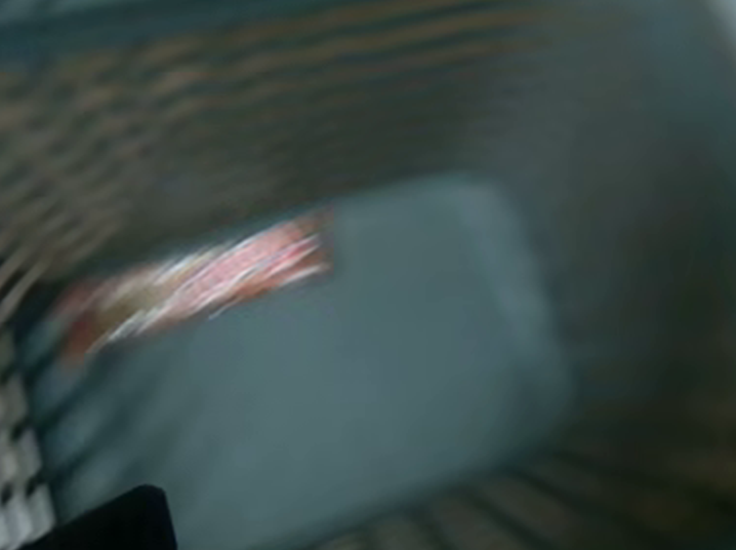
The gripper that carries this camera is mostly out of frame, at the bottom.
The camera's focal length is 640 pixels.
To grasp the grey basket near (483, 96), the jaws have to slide right.
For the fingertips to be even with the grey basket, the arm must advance 34.2 cm.
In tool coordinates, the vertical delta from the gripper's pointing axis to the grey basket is 1.1 cm up.
